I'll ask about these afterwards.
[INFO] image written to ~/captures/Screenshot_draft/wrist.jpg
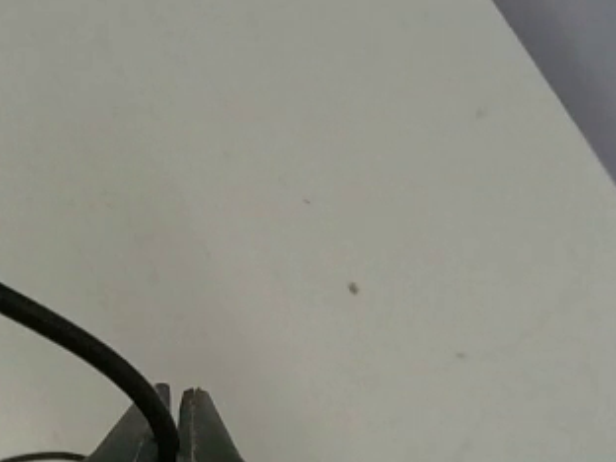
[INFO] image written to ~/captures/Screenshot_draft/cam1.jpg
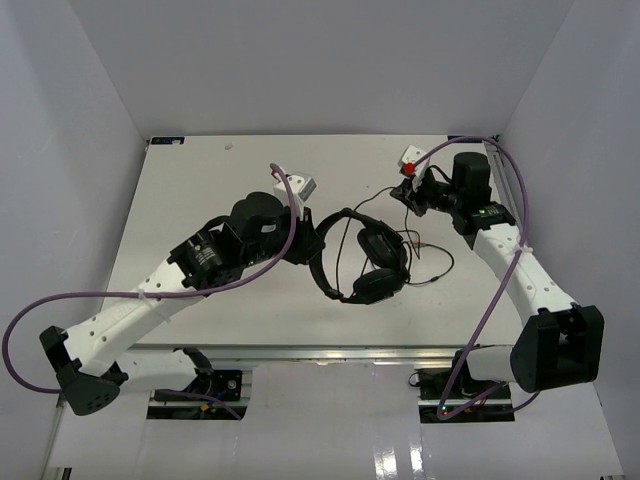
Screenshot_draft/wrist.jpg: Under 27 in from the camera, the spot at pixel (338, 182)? yes
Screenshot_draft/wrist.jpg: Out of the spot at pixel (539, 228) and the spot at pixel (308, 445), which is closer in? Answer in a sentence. Comparing the spot at pixel (539, 228) with the spot at pixel (308, 445), the nearer to the camera is the spot at pixel (308, 445).
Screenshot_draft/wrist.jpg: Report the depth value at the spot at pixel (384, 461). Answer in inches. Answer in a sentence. The scene depth at the spot at pixel (384, 461) is 15.6 in.
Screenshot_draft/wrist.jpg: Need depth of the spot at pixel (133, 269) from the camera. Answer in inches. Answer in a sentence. The scene depth at the spot at pixel (133, 269) is 15.2 in.
